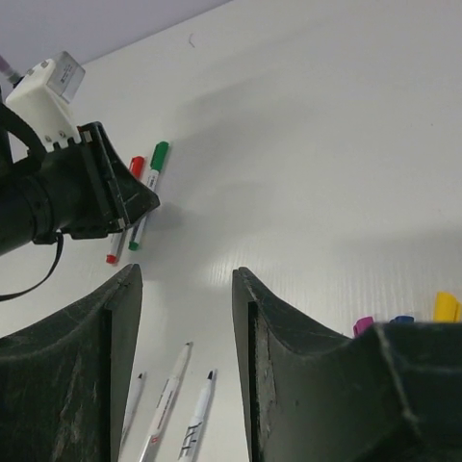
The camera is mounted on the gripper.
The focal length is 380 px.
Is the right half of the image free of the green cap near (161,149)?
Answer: Yes
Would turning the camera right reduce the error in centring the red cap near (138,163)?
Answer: No
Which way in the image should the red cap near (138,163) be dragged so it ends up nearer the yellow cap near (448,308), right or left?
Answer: Right
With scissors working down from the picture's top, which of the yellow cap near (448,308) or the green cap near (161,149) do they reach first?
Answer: The green cap
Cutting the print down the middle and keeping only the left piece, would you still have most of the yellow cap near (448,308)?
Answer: No
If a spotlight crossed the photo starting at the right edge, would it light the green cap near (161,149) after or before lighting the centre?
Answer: After
